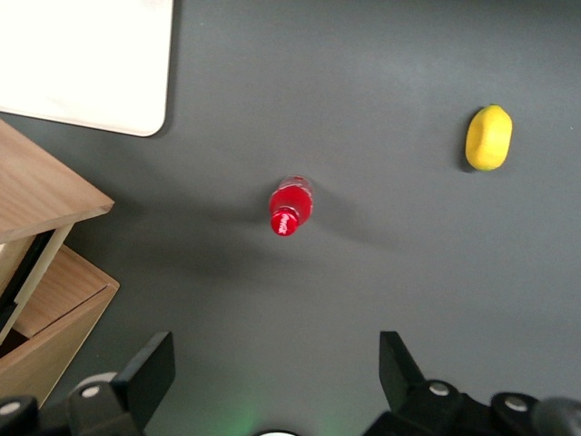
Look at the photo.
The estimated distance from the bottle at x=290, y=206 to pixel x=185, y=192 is 24.6 centimetres.
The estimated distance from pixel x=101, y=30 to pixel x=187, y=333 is 49.2 centimetres.
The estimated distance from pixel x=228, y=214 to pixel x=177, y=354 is 28.1 centimetres.
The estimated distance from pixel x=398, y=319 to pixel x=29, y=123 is 66.1 centimetres.
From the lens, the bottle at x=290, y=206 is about 36.7 centimetres away.
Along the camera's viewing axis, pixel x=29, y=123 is 53.5 centimetres out.
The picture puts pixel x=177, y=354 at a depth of 62.3 centimetres.
